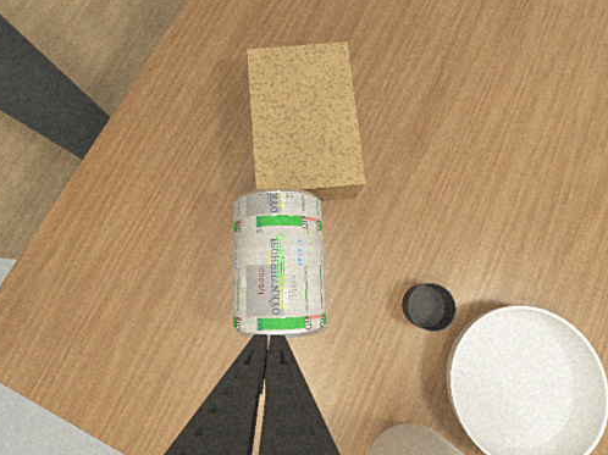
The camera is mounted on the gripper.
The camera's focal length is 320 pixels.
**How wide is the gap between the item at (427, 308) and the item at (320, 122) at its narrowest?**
3.9 inches

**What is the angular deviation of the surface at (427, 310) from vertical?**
90°

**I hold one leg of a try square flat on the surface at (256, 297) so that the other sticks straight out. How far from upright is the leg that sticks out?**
24°

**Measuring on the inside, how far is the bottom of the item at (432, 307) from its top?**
0.7 inches

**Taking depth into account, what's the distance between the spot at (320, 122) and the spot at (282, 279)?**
5.6 inches

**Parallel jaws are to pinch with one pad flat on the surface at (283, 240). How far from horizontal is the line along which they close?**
81°

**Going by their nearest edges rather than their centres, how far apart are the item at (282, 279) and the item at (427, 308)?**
2.9 inches

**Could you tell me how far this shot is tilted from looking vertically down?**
11°

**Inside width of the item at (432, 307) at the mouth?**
1.6 inches

